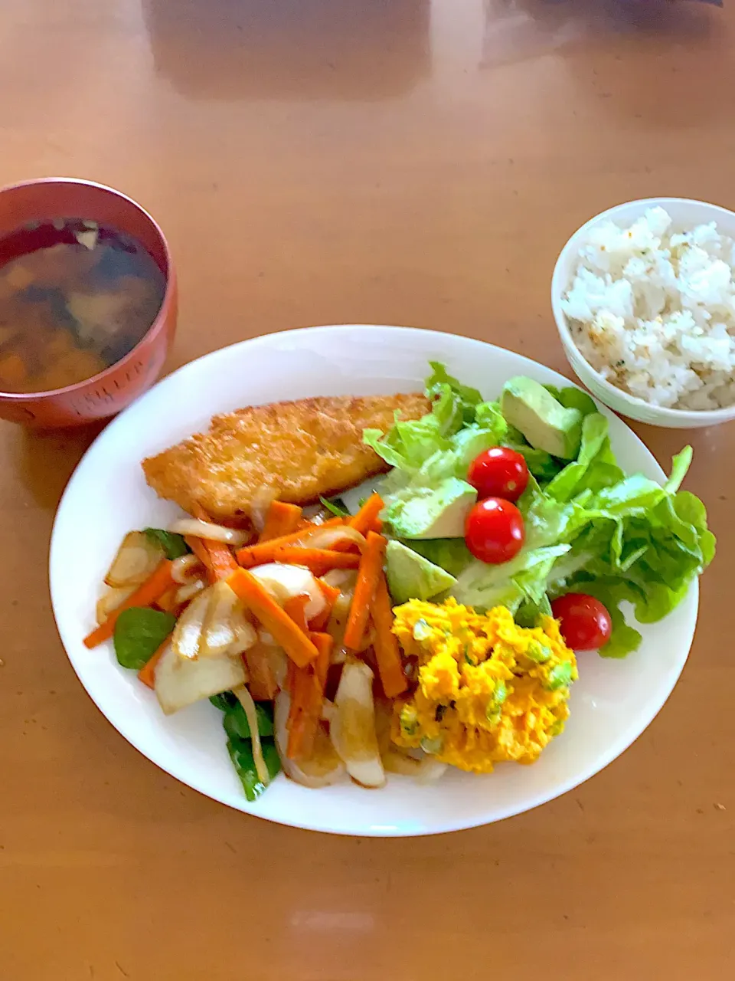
Judging by the image, how wide do you think the sliced onion @ 357,726 is? -> 18 mm
Judging by the image, how wide do you think the golden breaded crust is? -> 45 mm
Judging by the image, how wide do you think the white ceramic plate is? -> 252 mm
Judging by the image, how wide do you think the avocado slice @ 434,511 is? -> 22 mm
Judging by the image, how wide do you think the carrot stick @ 386,643 is? -> 10 mm
